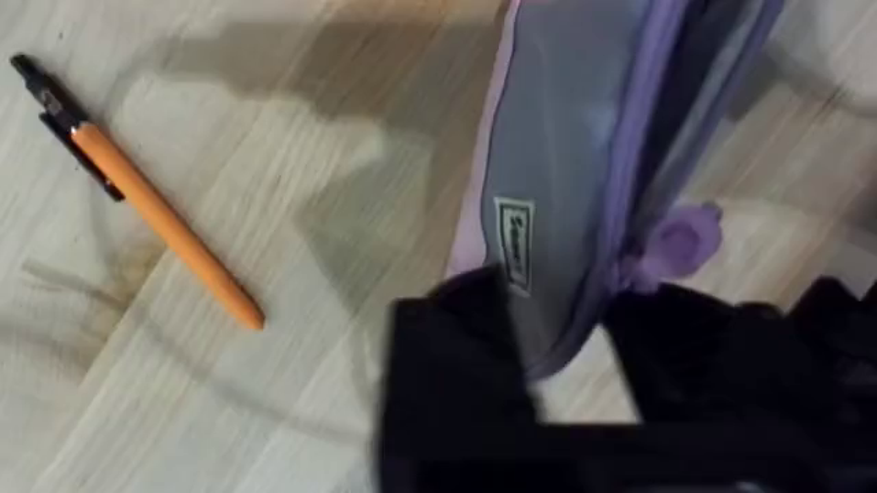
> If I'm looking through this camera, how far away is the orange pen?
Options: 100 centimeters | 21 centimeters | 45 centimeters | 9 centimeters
21 centimeters
